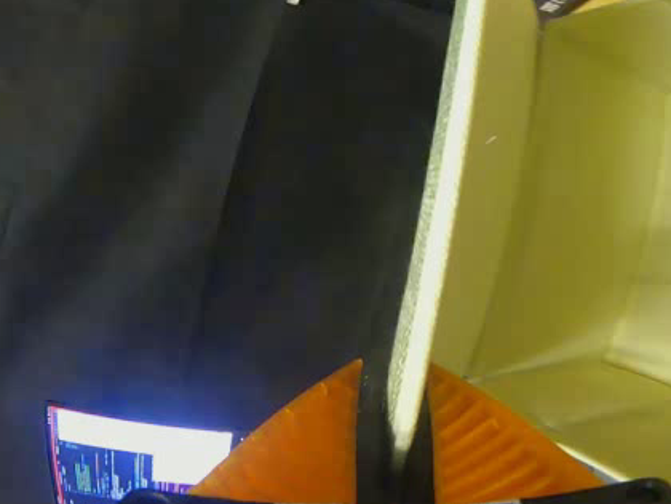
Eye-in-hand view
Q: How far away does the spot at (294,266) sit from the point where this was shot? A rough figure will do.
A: About 1016 millimeters from the camera.
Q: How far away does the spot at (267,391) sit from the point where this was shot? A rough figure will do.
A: About 1043 millimeters from the camera.
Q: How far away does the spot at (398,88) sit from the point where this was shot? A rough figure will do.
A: About 994 millimeters from the camera.
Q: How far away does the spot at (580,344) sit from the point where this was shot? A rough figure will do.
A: About 399 millimeters from the camera.
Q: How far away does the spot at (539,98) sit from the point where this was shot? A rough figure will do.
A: About 308 millimeters from the camera.
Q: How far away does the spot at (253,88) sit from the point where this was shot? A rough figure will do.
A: About 942 millimeters from the camera.
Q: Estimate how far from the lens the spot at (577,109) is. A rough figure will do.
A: 323 millimeters.
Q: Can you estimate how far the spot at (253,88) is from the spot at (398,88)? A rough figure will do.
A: ~292 millimeters
